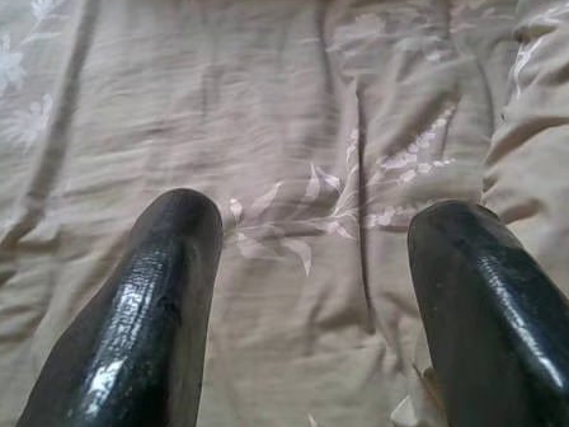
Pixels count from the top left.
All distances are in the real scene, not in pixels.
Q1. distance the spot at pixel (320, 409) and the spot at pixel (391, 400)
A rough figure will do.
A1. 0.05 meters

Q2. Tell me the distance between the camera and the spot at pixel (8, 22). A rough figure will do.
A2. 0.57 meters

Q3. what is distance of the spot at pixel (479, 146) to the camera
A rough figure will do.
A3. 0.45 meters

